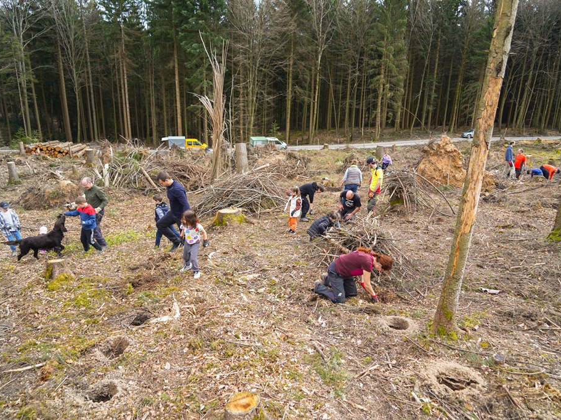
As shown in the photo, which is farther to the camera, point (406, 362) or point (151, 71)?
point (151, 71)

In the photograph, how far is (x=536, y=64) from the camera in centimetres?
2946

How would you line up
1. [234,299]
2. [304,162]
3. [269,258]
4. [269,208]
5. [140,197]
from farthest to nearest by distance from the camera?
[304,162], [140,197], [269,208], [269,258], [234,299]

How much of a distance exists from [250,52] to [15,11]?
16.4 metres

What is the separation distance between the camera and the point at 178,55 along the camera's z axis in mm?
24144

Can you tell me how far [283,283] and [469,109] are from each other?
103ft

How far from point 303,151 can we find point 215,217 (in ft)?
41.3

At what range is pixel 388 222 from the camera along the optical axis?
8689 mm

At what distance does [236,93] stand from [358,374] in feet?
81.7

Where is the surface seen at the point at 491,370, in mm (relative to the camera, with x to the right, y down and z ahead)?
(2282, 1741, 3430)

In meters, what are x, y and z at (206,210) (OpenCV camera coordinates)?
(-2.15, 0.00, 9.54)

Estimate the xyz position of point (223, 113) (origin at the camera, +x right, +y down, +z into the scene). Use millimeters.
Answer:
(-1865, -3200, 10801)

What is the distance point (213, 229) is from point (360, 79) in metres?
26.7

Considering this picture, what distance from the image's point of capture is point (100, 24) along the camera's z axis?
26.7m

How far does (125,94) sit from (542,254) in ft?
91.1

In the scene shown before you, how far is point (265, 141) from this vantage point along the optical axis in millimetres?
21063

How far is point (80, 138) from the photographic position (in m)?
32.7

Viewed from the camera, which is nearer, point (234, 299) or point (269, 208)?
point (234, 299)

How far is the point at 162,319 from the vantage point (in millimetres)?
4201

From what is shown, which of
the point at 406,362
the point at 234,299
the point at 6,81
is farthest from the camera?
the point at 6,81

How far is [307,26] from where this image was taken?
24.1 meters

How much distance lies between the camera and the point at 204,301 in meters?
4.65

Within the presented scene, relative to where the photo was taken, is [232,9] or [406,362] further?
[232,9]
